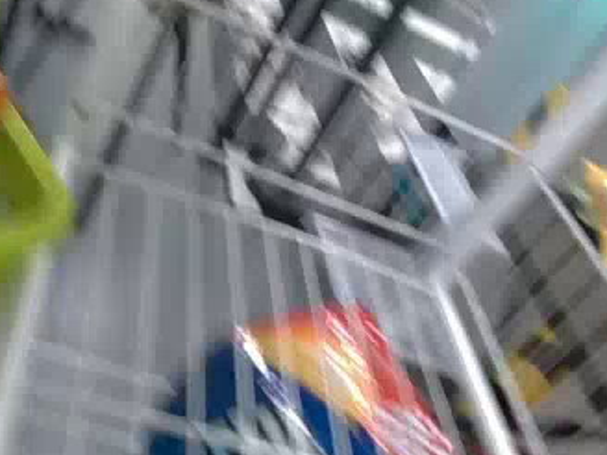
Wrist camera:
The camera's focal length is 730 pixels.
What's the depth of the point at column 200, row 95 in this frame?
Somewhere near 111.6 in.
From the camera's point of view, is the point at column 594, row 383 or the point at column 221, row 391 farther away?
I think the point at column 594, row 383.
Find the distance between the point at column 276, row 374 and the point at column 200, row 95.
Just about 100.4 in.
Find the distance between the point at column 276, row 374 and the camera.
Its depth is about 15.1 in.
Does the point at column 91, row 117 fall at a range of less than 37 in from the camera?
yes
Identify whichever of the point at column 178, row 446 and the point at column 198, row 163 lies farther from the camera.
The point at column 198, row 163 is farther.
The point at column 91, row 117 from the point at column 221, row 391, distance?
Best guess: 6.4 in.
Estimate the real-world distance between the point at column 178, row 446 and the point at column 198, row 163.
It comes to 82.1 in.
